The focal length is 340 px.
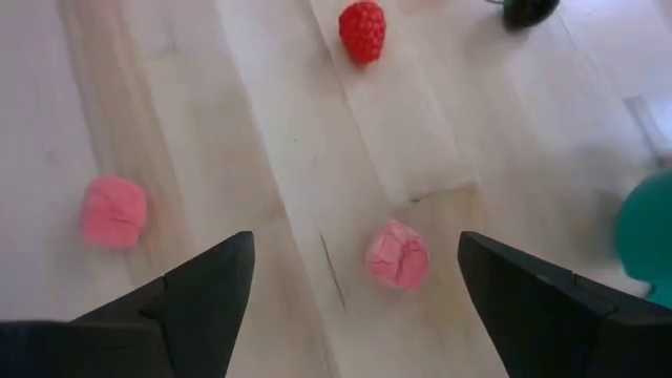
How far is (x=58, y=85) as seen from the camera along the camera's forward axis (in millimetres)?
168

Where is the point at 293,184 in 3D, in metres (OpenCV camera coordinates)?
(-0.019, -0.001, 0.161)

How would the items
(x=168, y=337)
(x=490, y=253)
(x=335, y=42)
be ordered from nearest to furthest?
(x=168, y=337)
(x=490, y=253)
(x=335, y=42)

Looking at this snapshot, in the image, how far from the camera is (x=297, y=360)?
0.147m

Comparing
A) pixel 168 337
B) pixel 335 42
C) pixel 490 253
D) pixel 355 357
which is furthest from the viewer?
pixel 335 42

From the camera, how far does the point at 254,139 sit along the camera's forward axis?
165 mm

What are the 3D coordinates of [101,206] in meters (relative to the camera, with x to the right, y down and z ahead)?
(-0.097, 0.008, 0.141)

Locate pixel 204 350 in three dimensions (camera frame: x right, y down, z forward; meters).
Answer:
(-0.028, 0.035, 0.073)

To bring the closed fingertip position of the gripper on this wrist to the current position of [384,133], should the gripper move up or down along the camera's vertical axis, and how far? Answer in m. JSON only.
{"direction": "up", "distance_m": 0.044}

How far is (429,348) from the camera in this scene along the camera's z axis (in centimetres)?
14.9

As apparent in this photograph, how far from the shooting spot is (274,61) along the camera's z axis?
0.172m

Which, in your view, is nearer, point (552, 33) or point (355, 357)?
point (355, 357)

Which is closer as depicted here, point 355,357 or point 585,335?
point 585,335

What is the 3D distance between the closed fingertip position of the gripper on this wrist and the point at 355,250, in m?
0.048

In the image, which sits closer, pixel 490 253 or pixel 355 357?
pixel 490 253

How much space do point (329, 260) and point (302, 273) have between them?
0.043 ft

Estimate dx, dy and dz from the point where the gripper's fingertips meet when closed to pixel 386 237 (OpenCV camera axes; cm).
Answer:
(1.1, 0.3, 3.4)

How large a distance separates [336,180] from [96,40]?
0.142 meters

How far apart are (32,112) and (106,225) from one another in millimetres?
77

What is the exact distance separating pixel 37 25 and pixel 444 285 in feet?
0.782

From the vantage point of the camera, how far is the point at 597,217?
16.0cm

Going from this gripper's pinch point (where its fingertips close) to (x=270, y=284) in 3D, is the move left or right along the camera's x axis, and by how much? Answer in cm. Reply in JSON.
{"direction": "left", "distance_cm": 3.9}

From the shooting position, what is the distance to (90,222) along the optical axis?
14.0 cm

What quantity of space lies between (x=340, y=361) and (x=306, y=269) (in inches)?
1.65

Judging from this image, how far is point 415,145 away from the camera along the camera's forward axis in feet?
0.542

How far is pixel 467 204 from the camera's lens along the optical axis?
0.161 meters

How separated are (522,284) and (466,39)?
14.2 centimetres
